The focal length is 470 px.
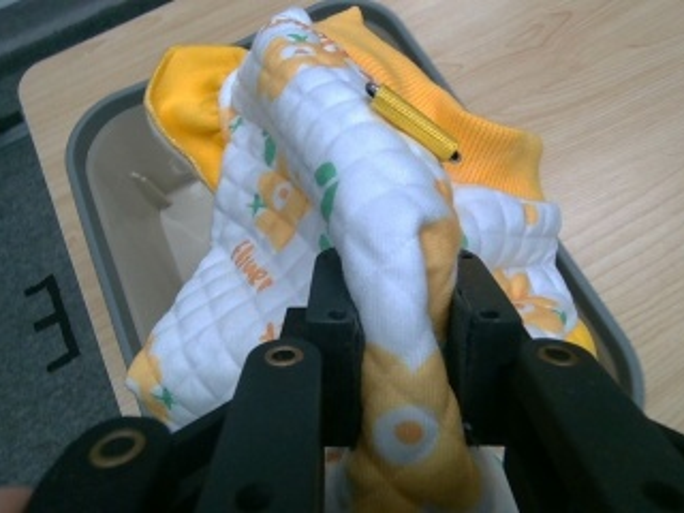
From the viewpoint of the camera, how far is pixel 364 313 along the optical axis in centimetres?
7.8

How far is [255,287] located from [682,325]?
0.270 meters

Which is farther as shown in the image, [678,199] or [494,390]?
[678,199]

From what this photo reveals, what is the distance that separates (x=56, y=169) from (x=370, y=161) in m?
0.347

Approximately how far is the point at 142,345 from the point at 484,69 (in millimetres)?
298

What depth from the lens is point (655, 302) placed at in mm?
277

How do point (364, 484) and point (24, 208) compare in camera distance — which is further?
point (24, 208)

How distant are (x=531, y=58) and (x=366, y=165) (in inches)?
12.68

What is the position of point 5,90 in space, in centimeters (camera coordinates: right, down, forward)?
(-82.8, -40.8, 114.1)

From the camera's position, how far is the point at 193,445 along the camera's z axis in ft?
0.219

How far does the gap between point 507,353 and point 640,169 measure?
0.972ft

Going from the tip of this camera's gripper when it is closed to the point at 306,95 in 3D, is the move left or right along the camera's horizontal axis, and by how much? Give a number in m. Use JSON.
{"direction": "left", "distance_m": 0.018}

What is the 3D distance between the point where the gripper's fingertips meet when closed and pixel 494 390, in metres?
0.041

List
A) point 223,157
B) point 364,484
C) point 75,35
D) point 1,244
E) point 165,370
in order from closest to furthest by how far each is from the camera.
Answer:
point 364,484 → point 165,370 → point 223,157 → point 1,244 → point 75,35

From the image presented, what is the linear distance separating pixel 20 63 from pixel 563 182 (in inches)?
53.56

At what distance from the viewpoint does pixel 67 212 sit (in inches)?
13.16

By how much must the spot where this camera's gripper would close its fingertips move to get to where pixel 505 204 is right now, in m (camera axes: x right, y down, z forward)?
(0.035, -0.022, 0.015)

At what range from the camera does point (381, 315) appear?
76 millimetres

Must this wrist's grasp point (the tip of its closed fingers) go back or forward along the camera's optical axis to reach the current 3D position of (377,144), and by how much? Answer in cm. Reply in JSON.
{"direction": "back", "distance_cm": 2.8}

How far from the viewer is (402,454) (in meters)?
0.072

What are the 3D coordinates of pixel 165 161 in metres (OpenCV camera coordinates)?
(-0.115, -0.062, 0.303)

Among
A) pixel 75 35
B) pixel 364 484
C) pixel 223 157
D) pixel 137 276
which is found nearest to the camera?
pixel 364 484

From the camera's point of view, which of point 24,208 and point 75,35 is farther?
point 75,35

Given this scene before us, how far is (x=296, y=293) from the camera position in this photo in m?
0.118

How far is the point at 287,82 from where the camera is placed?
0.102 m

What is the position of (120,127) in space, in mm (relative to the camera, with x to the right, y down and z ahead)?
(-126, -74, 265)

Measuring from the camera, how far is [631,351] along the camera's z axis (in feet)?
0.611
